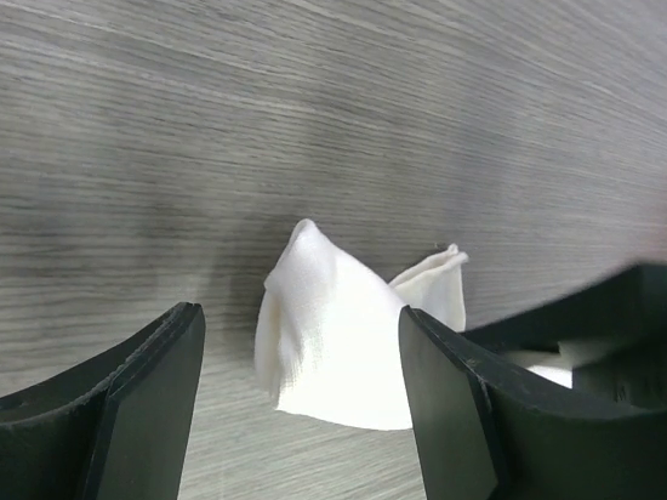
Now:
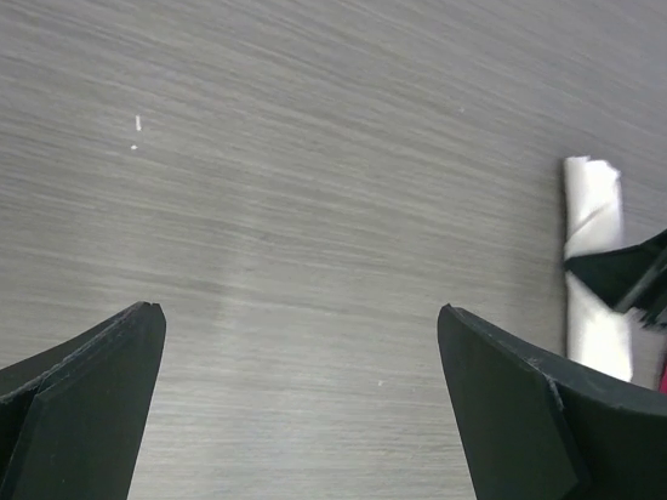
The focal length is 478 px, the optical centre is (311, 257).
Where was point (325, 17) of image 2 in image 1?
out of view
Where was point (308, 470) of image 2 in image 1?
hidden
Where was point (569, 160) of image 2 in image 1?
out of view
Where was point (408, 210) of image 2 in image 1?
out of view
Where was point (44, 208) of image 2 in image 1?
out of view
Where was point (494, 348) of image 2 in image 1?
on the gripper
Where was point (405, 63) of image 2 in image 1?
out of view
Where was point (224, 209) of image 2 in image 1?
out of view
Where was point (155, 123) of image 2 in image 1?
out of view
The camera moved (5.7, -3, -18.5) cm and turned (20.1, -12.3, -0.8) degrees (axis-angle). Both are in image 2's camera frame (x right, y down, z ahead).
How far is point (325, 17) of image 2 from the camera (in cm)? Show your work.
Same point in image 1: out of view, so can't triangulate
Depth by eye: about 39.9 cm
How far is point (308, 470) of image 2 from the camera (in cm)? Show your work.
Same point in image 1: hidden, so can't triangulate
Depth by eye: about 36.7 cm
